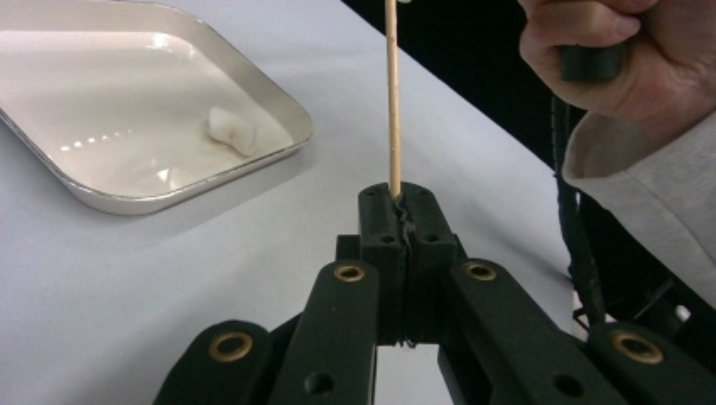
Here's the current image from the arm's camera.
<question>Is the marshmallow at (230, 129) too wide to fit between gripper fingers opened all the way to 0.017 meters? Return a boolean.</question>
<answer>true</answer>
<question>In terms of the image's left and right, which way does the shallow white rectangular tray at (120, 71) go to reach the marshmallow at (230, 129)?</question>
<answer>right</answer>
